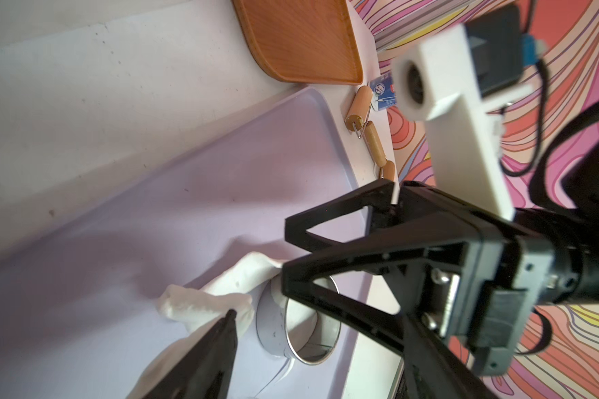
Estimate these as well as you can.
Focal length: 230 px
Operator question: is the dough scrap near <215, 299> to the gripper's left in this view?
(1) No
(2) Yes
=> (2)
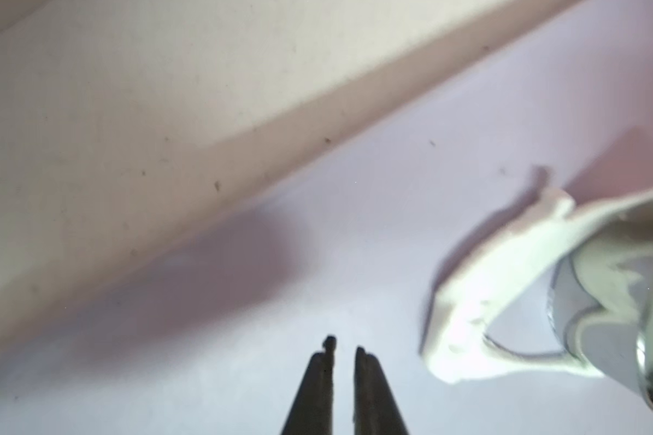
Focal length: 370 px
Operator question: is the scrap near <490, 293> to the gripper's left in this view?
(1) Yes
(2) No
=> (2)
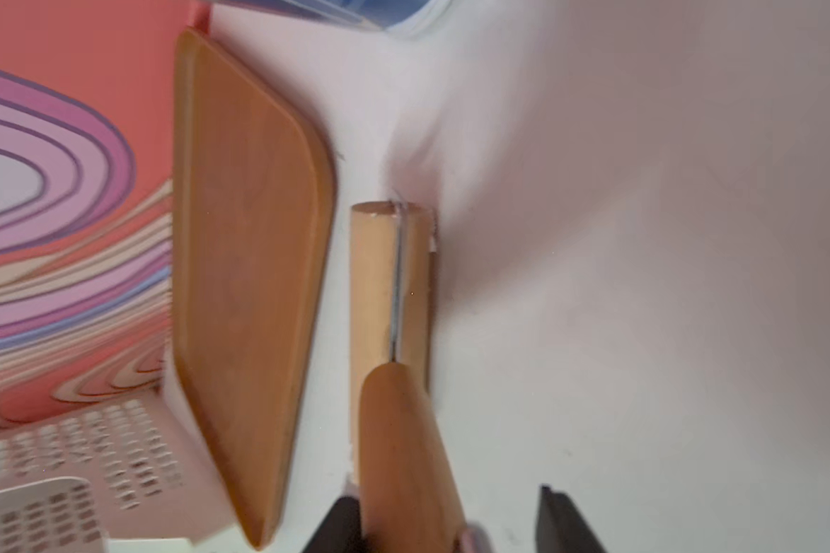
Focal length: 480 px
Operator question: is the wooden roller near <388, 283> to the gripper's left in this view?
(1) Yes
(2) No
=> (1)
